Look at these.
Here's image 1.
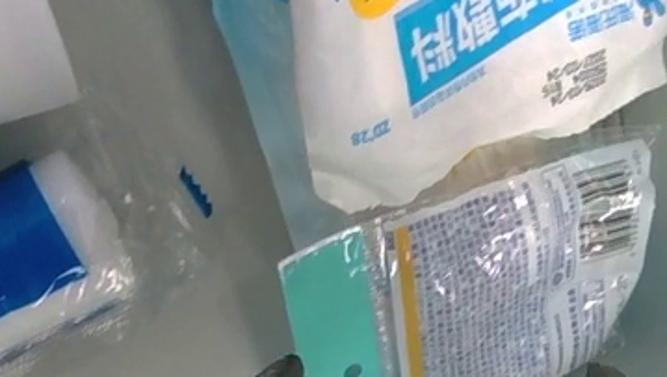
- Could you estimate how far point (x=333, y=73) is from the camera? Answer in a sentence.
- It's roughly 13.9 centimeters from the lens.
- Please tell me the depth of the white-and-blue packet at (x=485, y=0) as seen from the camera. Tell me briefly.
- Somewhere near 15.5 centimeters.
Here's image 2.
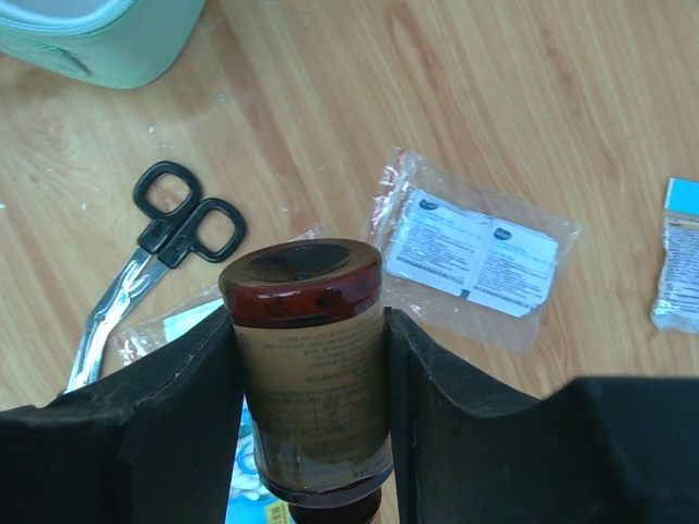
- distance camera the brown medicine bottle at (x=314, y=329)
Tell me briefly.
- Depth: 11.3 centimeters.
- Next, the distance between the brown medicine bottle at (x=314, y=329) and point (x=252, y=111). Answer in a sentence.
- It comes to 17.6 centimeters.
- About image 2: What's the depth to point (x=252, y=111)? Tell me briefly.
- About 25.2 centimeters from the camera.
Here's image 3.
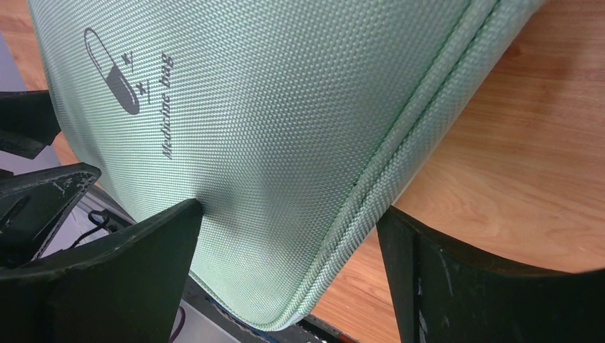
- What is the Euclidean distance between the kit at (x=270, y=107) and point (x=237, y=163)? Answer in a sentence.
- It comes to 3.0 centimeters.
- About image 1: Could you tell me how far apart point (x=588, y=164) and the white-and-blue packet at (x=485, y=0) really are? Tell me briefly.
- About 5.3 centimeters.
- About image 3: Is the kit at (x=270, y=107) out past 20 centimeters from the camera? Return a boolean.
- false
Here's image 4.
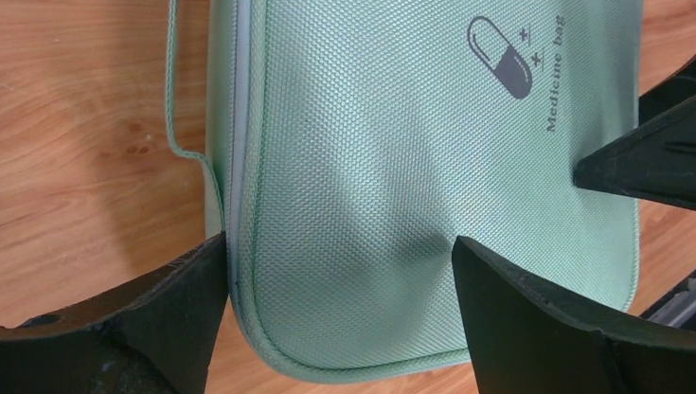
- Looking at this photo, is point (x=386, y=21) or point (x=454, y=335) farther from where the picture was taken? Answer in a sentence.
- The farther one is point (x=454, y=335).
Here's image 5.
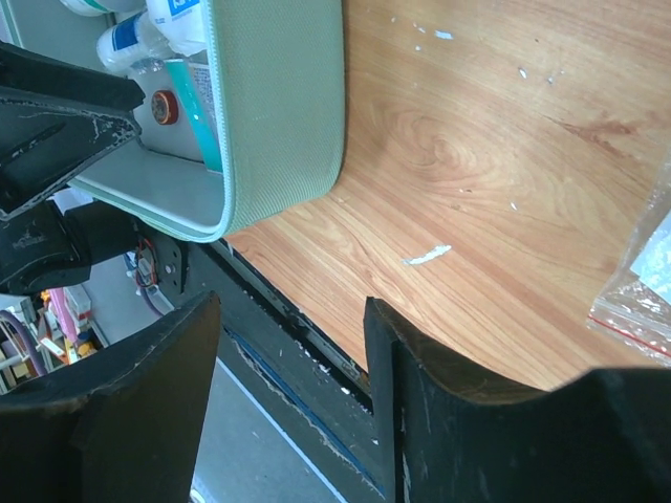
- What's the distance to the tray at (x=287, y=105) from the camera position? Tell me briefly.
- Estimated at 20.5 centimeters.
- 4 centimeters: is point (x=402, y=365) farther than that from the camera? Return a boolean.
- true
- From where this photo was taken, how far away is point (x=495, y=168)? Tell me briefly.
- Looks like 19.9 centimeters.
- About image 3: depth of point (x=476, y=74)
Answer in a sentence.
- The depth is 7.7 centimeters.
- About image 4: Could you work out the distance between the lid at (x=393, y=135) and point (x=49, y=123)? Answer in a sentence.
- That's roughly 15.8 centimeters.
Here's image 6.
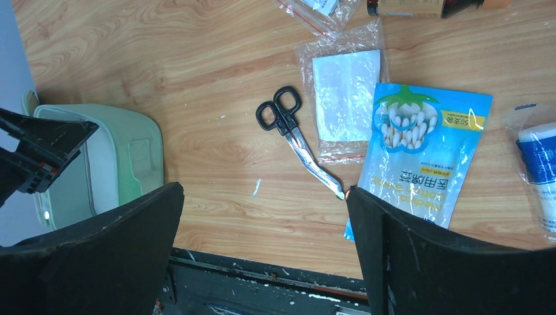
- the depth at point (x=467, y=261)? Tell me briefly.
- Depth: 5.5 centimeters.
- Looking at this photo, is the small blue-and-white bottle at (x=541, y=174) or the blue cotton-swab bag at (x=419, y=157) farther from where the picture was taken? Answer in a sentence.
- The blue cotton-swab bag sits farther back.
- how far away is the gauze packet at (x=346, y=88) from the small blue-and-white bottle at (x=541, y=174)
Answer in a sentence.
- They're about 17.0 centimeters apart.
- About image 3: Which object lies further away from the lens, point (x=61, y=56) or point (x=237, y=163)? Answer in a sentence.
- Point (x=61, y=56) lies farther out.
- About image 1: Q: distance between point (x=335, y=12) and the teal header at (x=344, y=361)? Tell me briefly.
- Roughly 8.4 centimeters in a straight line.
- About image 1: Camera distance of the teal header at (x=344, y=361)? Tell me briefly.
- 18.4 centimeters, roughly.
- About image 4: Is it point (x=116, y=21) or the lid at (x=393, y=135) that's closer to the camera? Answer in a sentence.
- The closer one is the lid at (x=393, y=135).
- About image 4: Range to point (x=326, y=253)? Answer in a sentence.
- Point (x=326, y=253) sits about 13.5 centimeters away.
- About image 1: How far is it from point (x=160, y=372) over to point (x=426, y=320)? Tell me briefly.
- Just about 6.2 centimeters.
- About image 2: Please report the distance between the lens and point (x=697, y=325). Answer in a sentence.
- I'd estimate 31.1 centimeters.
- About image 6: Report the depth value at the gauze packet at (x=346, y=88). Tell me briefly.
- Approximately 28.7 centimeters.
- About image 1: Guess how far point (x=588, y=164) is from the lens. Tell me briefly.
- Somewhere near 18.6 centimeters.
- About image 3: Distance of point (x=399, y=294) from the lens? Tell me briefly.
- Approximately 11.2 centimeters.
